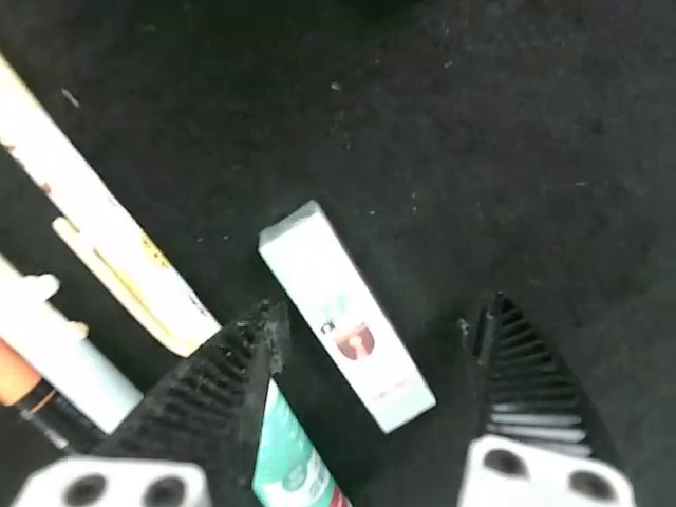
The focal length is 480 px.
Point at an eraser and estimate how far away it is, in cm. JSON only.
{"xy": [343, 318], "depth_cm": 11.9}
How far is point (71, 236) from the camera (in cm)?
11.0
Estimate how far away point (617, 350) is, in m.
0.147
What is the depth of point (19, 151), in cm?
10.2
